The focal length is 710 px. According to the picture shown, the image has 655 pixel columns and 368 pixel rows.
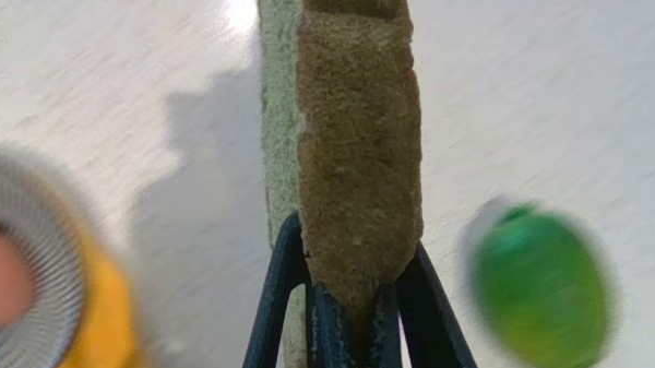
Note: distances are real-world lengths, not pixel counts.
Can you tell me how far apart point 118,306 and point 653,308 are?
29.3 cm

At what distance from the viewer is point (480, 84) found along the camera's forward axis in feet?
1.38

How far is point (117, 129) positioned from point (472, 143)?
0.20 metres

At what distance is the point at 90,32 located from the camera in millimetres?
371

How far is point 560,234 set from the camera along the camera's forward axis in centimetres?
33.5

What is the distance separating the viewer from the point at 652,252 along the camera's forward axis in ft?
1.35

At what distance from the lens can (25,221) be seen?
0.922 ft

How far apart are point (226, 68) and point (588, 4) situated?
23.2 centimetres

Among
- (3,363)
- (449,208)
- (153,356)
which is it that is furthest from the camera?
(449,208)

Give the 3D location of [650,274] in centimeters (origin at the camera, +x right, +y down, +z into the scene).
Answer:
(18.2, 5.2, 40.6)

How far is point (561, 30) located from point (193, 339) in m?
0.29

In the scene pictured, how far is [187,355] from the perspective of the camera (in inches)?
13.01

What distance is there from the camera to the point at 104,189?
0.35 meters

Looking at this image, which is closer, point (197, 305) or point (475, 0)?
point (197, 305)

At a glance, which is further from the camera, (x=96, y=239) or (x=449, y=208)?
(x=449, y=208)

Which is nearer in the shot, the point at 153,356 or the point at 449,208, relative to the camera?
the point at 153,356

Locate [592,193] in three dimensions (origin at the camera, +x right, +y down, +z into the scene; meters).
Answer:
(0.151, 0.007, 0.414)

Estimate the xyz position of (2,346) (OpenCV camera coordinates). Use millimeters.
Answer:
(-137, 68, 279)

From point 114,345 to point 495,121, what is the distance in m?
0.24

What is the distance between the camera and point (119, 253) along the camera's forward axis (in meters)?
0.34

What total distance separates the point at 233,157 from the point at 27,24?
5.00 inches

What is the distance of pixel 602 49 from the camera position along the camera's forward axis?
0.45 meters

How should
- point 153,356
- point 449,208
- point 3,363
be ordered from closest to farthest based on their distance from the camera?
point 3,363 < point 153,356 < point 449,208
